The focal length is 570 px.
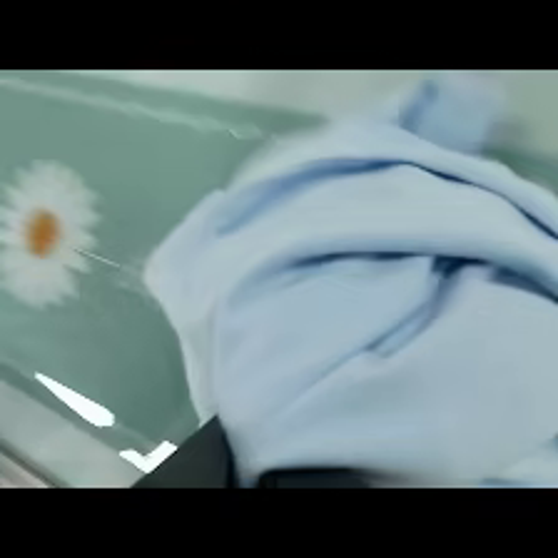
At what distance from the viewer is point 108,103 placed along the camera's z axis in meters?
0.45

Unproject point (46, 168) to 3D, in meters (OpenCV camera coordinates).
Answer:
(-0.166, -0.122, 0.486)

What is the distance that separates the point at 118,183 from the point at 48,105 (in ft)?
0.35

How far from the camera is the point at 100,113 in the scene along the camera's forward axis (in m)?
0.45

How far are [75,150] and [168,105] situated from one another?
98 millimetres

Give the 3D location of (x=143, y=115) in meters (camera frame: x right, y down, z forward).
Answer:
(-0.074, -0.146, 0.427)

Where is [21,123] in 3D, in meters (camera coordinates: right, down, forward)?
(-0.192, -0.164, 0.499)

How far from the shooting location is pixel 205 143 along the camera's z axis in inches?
15.66

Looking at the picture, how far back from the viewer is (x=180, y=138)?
0.41m

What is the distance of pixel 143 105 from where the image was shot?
42.7 centimetres

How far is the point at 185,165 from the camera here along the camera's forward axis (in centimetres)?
40.7

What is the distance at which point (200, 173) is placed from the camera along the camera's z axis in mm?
400

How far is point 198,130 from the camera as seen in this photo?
40.1 centimetres

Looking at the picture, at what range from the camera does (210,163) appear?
0.40 meters
